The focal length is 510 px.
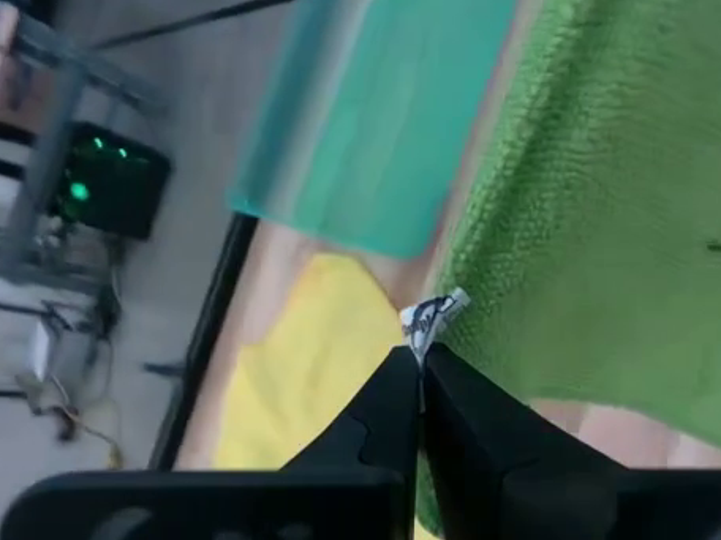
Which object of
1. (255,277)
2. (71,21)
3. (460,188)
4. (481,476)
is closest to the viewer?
(481,476)

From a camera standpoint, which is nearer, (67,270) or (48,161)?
(48,161)

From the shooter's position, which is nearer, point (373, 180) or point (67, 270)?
point (373, 180)

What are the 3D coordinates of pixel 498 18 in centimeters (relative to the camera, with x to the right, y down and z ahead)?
(10.0, -18.2, 36.9)

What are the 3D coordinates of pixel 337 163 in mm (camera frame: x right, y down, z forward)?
(-20, -94, 454)

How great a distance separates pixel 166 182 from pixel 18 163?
74.3 centimetres

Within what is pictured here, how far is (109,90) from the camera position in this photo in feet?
9.859

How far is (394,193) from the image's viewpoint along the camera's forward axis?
0.398 m

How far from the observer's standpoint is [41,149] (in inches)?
99.27

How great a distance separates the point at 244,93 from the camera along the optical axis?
8.070 ft

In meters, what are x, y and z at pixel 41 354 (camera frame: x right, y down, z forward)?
(-2.018, 0.537, 3.237)

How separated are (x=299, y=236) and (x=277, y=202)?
0.120 ft

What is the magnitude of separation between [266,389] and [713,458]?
0.320m

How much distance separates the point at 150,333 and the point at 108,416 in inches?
21.66

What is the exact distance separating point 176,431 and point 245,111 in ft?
6.992

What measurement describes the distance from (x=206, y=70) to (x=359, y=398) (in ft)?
10.056

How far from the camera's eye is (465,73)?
37.8 cm

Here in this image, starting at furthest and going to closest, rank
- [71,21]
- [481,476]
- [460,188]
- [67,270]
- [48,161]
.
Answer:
[71,21] > [67,270] > [48,161] > [460,188] > [481,476]

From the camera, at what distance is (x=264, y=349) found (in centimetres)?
45.3

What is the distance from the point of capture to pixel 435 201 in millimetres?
362

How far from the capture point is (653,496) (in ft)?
0.111

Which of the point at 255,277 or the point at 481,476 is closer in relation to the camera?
the point at 481,476

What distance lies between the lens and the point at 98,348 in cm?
296.9
